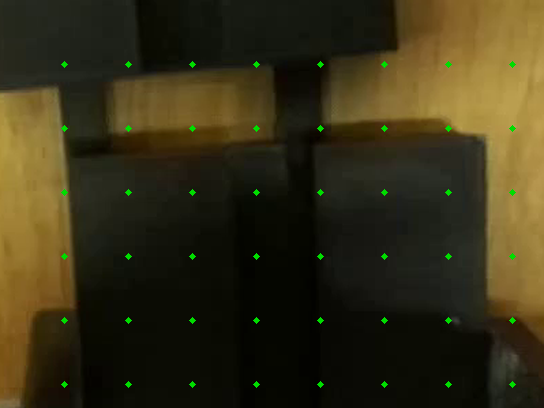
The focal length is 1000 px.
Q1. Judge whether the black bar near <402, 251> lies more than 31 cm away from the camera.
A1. no

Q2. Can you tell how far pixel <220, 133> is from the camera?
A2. 16.9 cm

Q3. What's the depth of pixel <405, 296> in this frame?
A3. 15.8 cm

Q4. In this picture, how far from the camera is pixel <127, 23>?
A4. 14.9 cm

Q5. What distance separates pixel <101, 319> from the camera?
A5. 15.3 cm

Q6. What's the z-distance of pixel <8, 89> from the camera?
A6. 14.9 cm

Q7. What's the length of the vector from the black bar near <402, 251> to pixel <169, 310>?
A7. 3.6 cm

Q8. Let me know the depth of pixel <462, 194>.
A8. 15.7 cm

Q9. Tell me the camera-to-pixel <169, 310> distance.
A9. 15.4 cm

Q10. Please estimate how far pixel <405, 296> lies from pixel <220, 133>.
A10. 4.0 cm

